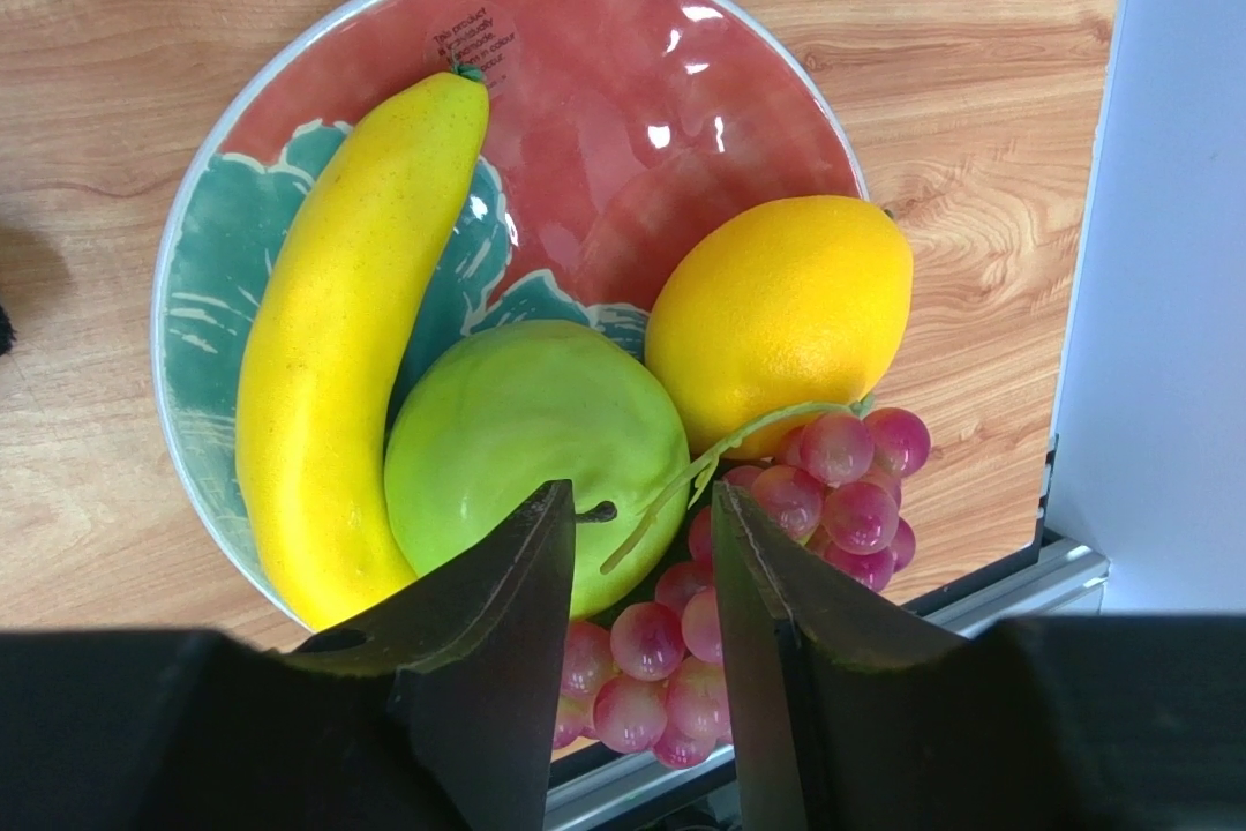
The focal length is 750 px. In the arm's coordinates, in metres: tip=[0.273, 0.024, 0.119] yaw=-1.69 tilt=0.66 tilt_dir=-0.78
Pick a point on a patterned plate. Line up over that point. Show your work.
Patterned plate: pixel (610, 121)
Going straight down, the gripper lands at: (596, 451)
Error right in the image ≈ 0.032 m
Error up in the image ≈ 0.070 m
Image right, in the arm's axes = (cos(yaw), sin(yaw)) = (cos(-1.69), sin(-1.69)) = (-0.119, -0.993)
Image up, in the arm's axes = (-sin(yaw), cos(yaw)) = (0.993, -0.119)
Move = error right × image right + error up × image up = 0.032 × (-0.119, -0.993) + 0.070 × (0.993, -0.119) = (0.066, -0.040) m
New position = tip + move = (0.273, 0.024) + (0.066, -0.040) = (0.339, -0.016) m
Distance to move = √(0.066² + (-0.040)²) = 0.077 m
Lined up before the move (within 0.02 m)? 0.077 ≥ 0.02, so no
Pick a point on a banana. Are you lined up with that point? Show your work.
Banana: pixel (342, 329)
Going straight down, the gripper lands at: (596, 451)
Error right in the image ≈ -0.049 m
Error up in the image ≈ 0.028 m
Image right, in the arm's axes = (cos(yaw), sin(yaw)) = (cos(-1.69), sin(-1.69)) = (-0.119, -0.993)
Image up, in the arm's axes = (-sin(yaw), cos(yaw)) = (0.993, -0.119)
Move = error right × image right + error up × image up = -0.049 × (-0.119, -0.993) + 0.028 × (0.993, -0.119) = (0.034, 0.045) m
New position = tip + move = (0.273, 0.024) + (0.034, 0.045) = (0.307, 0.069) m
Distance to move = √(0.034² + 0.045²) = 0.056 m
Lined up (within 0.02 m)? 0.056 ≥ 0.02, so no
